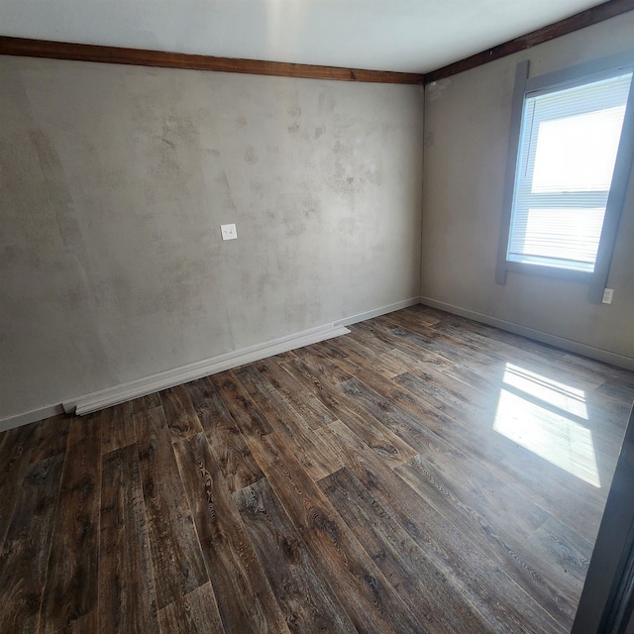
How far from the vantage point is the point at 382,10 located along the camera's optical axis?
76.9 inches

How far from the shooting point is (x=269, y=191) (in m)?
2.89

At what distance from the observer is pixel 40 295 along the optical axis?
7.43 feet

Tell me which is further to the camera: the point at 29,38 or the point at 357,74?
the point at 357,74

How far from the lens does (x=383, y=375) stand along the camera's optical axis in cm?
269

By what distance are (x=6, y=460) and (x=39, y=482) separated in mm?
413

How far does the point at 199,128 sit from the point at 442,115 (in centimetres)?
244

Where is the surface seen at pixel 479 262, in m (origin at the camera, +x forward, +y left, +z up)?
(3.37, -1.68, 0.57)

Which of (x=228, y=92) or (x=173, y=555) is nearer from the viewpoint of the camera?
(x=173, y=555)

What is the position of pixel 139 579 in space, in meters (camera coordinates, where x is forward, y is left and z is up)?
(1.35, 0.74, -1.09)

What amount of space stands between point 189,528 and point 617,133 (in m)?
3.58

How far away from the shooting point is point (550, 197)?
2.70 m

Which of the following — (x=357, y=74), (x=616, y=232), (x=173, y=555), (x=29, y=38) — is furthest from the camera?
(x=357, y=74)

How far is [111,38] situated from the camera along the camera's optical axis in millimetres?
2010

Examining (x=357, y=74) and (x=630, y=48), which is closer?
(x=630, y=48)

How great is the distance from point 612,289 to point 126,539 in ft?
11.5

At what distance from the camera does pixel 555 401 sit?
223cm

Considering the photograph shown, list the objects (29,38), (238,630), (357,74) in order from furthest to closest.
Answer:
(357,74)
(29,38)
(238,630)

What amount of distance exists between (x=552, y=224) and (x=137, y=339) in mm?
3568

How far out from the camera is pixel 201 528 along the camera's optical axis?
154cm

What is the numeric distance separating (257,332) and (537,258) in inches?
105

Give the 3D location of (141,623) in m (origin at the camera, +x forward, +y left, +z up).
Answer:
(1.21, 0.65, -1.13)

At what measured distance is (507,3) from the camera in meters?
2.02
